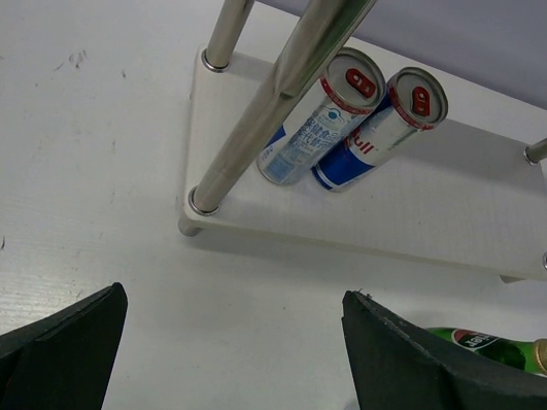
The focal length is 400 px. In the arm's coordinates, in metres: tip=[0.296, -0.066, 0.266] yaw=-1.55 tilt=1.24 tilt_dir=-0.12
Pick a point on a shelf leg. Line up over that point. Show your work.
Shelf leg: at (276, 108)
Going straight down, the gripper lands at: (143, 352)
Gap right in the picture ≈ 0.032 m
Gap up in the picture ≈ 0.114 m
Picture right, in the arm's axes = (cos(yaw), sin(yaw)) = (cos(-1.55), sin(-1.55)) = (0.021, -1.000)
Picture up, in the arm's axes = (-sin(yaw), cos(yaw)) = (1.000, 0.021)
Move = gap right × picture right + gap up × picture up = 0.032 × (0.021, -1.000) + 0.114 × (1.000, 0.021) = (0.115, -0.030) m
Target = tip + move = (0.296, -0.066) + (0.115, -0.030) = (0.411, -0.096) m
Length of the move = √(0.115² + (-0.030)²) = 0.119 m
Lined up before the move (within 0.02 m)? 0.119 ≥ 0.02, so no
